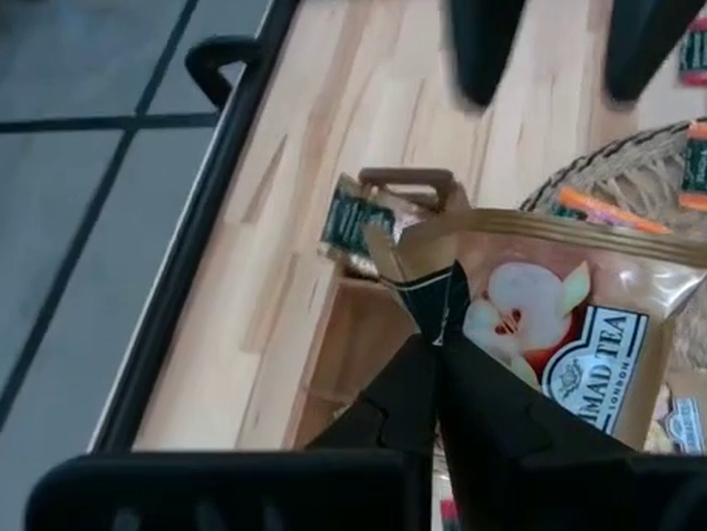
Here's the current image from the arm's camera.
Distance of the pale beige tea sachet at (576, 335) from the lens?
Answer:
10.4cm
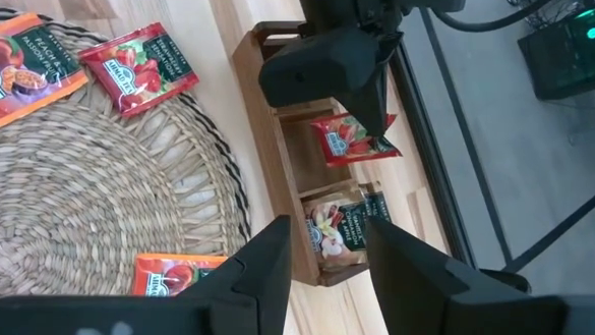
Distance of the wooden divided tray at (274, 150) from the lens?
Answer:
30.8cm
